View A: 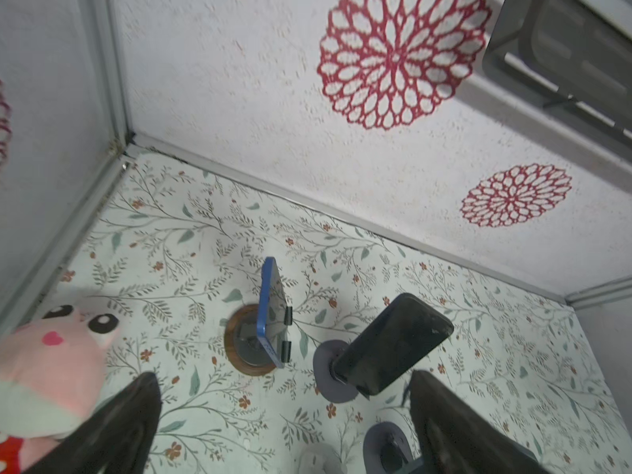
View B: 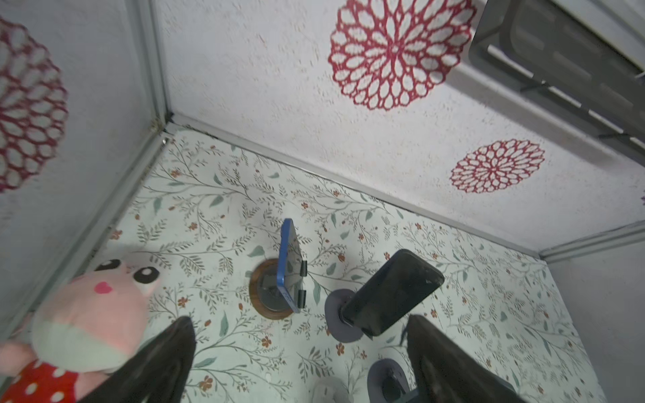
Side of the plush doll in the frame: left.
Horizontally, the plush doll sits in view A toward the left.
